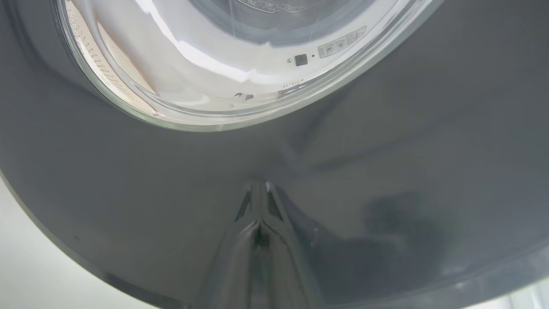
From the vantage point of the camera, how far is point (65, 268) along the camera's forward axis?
41.4cm

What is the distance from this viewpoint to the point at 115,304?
1.653ft

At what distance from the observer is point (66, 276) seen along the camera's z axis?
1.360ft

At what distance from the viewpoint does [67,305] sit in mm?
409

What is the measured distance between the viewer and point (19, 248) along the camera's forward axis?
34.8cm

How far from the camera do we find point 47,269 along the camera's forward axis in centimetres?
38.5
